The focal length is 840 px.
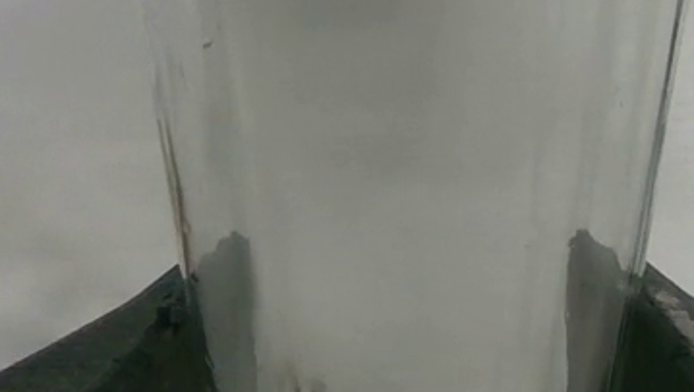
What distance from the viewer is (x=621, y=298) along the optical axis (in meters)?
0.11

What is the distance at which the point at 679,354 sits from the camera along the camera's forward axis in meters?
0.09

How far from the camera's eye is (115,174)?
336 millimetres

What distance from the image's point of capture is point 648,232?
0.28 m

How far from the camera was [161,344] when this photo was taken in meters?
0.10
